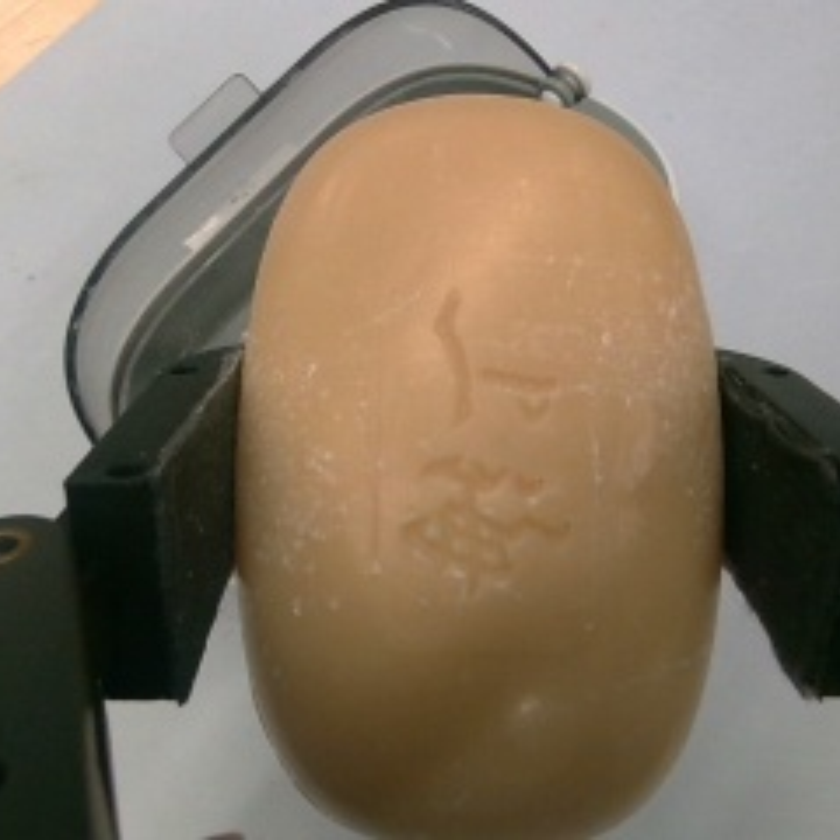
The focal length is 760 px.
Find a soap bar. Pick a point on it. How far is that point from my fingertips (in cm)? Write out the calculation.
Where the fingertips would meet: pixel (457, 387), depth ~ 10.8 cm
Soap bar: pixel (481, 446), depth ~ 7.3 cm
Ahead = object depth - fingertip depth = 7.3 - 10.8 = -3.5 cm
Right of the fingertips ~ 0.1 cm
Down from the fingertips ~ 0.7 cm
Total distance = sqrt(ahead**2 + right**2 + down**2) = sqrt((-3.5)**2 + 0.1**2 + 0.7**2) = 3.6 cm
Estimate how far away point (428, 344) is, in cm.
7.5
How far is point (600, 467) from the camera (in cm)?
7.5
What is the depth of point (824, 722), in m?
0.177
